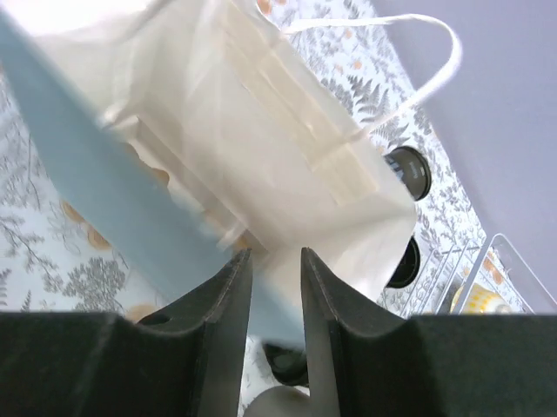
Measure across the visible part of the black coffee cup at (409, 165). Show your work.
Real size ≈ 7.9 cm
Edges: (396, 148), (428, 191)
Size in the image = √((428 − 396)² + (191 − 148)²) = 54 px
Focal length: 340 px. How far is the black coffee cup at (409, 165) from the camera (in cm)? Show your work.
Depth = focal length × real size ÷ size in the image = 340 × 7.9 ÷ 54 = 49.7 cm
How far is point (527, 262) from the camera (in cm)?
63.9
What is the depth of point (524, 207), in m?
0.600
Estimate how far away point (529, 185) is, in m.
0.577
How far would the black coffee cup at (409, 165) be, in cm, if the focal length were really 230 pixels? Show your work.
Depth = focal length × real size ÷ size in the image = 230 × 7.9 ÷ 54 = 33.6 cm
